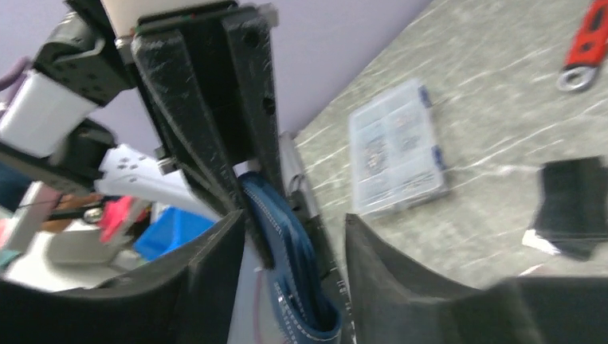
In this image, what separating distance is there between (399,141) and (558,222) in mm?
222

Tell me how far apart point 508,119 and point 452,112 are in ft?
0.28

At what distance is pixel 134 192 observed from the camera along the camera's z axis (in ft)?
1.54

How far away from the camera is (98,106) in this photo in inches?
11.81

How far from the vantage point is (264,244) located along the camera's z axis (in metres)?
0.18

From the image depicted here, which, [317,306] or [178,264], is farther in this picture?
[317,306]

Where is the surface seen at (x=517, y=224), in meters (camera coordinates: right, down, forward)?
(0.239, 0.059, 0.382)

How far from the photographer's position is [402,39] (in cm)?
68.6

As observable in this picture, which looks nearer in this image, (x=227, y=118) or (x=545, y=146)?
(x=227, y=118)

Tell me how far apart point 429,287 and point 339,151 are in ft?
1.97

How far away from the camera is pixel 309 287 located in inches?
5.57

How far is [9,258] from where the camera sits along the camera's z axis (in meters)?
2.49

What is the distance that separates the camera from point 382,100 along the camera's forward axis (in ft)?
1.88

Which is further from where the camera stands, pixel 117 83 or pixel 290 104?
pixel 290 104

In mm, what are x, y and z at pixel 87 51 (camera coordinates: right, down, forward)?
(-154, -86, 246)

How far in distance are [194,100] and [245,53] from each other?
0.03 m

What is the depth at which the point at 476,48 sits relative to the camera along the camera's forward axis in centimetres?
53.9
